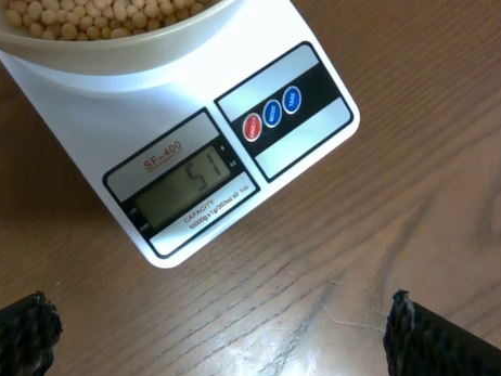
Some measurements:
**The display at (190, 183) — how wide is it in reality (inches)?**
0.8 in

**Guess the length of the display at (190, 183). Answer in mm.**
51 mm

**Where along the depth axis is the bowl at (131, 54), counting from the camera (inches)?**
4.7 in

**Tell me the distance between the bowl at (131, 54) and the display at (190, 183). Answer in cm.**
8.5 cm

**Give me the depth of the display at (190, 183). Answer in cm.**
19.3 cm

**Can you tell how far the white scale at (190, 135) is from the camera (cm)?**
19.2 cm

